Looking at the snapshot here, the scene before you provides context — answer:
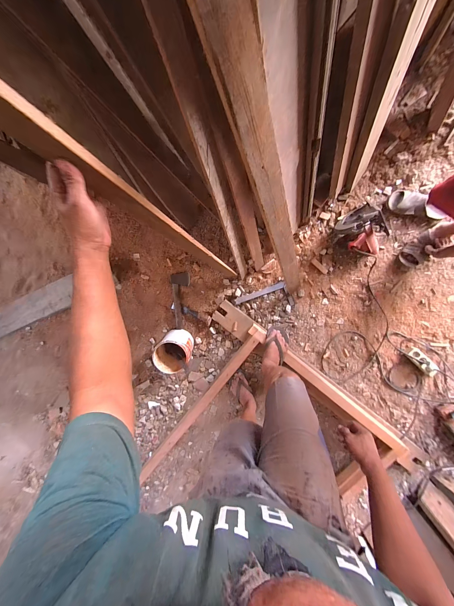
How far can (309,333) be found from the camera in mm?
1259

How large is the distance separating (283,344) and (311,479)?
63.3cm

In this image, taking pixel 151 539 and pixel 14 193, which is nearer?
pixel 151 539

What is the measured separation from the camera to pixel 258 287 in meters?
1.251

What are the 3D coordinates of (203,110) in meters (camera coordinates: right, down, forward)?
(-0.046, -0.371, 0.442)

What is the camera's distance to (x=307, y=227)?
46.74 inches

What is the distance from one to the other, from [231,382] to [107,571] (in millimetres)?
1171

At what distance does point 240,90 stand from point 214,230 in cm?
86.9

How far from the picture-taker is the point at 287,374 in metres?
0.710

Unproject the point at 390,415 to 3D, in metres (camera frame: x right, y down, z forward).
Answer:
(0.868, 0.598, 1.218)

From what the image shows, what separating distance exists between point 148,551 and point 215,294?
112.8 centimetres

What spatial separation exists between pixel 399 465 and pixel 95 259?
5.600 ft

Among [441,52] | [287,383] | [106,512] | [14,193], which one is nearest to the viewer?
[106,512]

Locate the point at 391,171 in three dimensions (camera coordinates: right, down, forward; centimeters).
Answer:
(81.1, -64.7, 112.7)

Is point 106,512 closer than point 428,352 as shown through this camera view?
Yes

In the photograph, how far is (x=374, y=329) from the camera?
121.1 centimetres

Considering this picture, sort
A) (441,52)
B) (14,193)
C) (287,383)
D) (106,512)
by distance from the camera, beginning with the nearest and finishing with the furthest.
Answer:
(106,512) → (287,383) → (441,52) → (14,193)

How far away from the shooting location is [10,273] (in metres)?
1.343

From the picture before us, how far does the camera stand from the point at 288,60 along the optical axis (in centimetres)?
42.5

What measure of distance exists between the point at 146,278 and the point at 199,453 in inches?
42.39

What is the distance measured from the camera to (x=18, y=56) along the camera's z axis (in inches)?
19.82

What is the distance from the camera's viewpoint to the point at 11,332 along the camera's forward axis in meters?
1.295
